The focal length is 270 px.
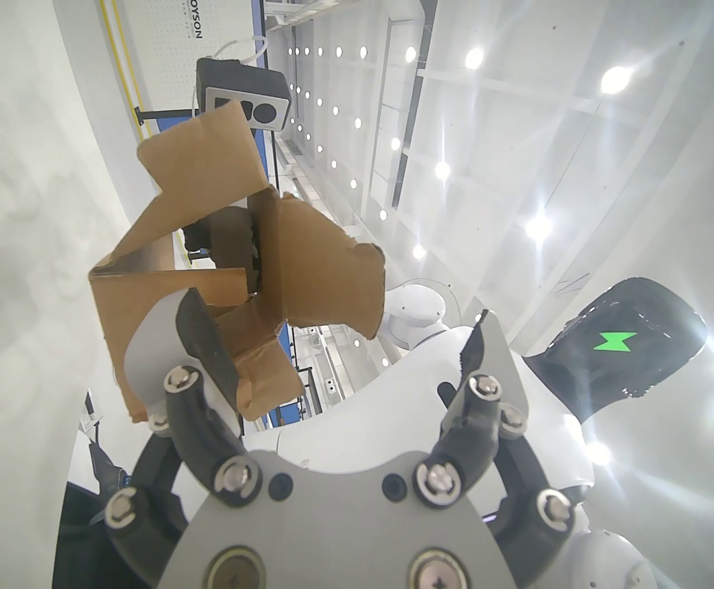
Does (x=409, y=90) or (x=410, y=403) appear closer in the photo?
(x=410, y=403)

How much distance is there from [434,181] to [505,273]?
6.849 feet

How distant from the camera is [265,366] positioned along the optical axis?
129mm

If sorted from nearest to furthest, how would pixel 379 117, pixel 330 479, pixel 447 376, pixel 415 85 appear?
pixel 330 479 < pixel 447 376 < pixel 415 85 < pixel 379 117

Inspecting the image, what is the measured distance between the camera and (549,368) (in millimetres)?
456

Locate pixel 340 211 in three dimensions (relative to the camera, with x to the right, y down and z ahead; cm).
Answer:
(-1.5, -235.6, 715.2)

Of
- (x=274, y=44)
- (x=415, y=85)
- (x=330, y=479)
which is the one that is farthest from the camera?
(x=274, y=44)

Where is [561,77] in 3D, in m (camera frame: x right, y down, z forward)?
(2.857, -2.868, 3.135)

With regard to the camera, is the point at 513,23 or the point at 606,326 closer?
the point at 606,326

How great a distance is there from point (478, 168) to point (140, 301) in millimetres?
5306

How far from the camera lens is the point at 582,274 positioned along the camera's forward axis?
3819 mm

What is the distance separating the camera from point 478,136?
4145 millimetres

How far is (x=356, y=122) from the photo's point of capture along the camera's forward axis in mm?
6024

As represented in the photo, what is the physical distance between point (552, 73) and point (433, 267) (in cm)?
333.1

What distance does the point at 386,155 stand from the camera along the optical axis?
5679 millimetres

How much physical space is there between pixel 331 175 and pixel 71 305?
7726 millimetres

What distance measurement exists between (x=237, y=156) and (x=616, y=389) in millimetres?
589

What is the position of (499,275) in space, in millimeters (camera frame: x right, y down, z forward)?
(2774, -416, 4609)

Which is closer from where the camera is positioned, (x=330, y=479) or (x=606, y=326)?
(x=330, y=479)

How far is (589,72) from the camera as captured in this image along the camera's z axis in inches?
117.36

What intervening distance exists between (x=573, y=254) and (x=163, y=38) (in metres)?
5.306

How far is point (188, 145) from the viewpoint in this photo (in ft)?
0.270

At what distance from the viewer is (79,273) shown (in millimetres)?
322
